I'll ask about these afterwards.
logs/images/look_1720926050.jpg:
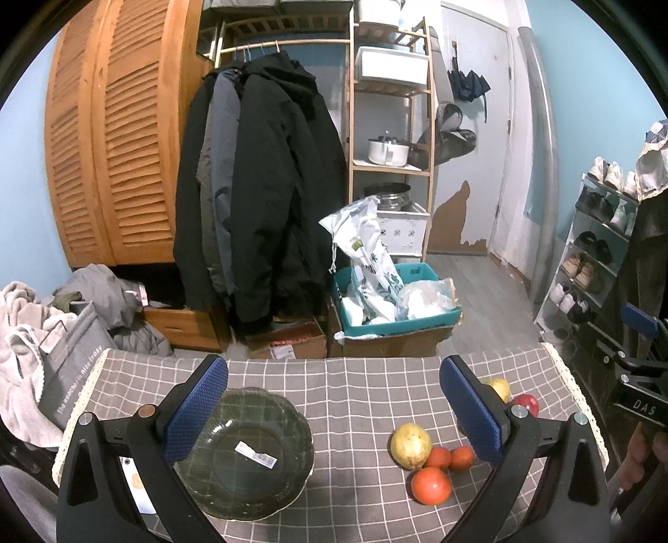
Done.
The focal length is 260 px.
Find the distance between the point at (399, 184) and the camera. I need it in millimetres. 981 mm
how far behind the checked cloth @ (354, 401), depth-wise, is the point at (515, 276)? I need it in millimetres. 1129 mm
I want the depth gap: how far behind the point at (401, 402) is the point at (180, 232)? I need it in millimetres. 183 mm
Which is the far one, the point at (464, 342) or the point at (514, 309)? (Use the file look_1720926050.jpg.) the point at (514, 309)
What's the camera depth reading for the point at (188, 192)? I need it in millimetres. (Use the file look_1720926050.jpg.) 571 mm
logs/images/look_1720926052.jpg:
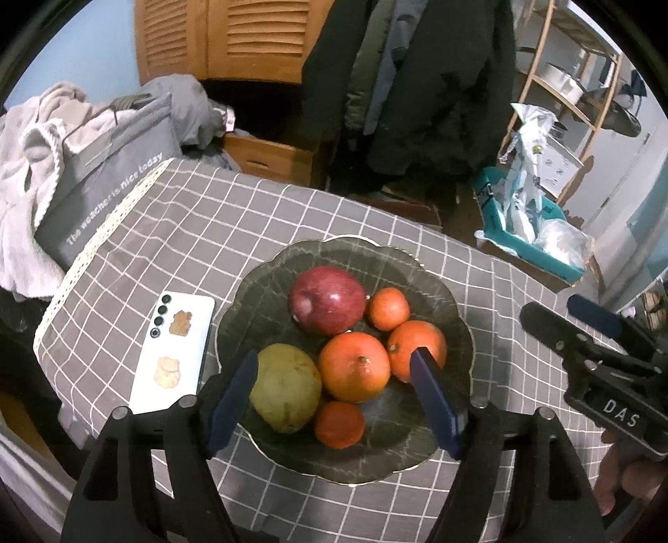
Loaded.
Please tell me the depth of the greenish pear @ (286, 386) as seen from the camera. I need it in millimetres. 180 mm
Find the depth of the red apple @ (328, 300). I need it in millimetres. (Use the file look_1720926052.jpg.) 226 mm
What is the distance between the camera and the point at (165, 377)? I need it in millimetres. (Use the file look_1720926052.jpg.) 201 mm
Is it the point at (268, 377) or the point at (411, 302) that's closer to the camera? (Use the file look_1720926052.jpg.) the point at (268, 377)
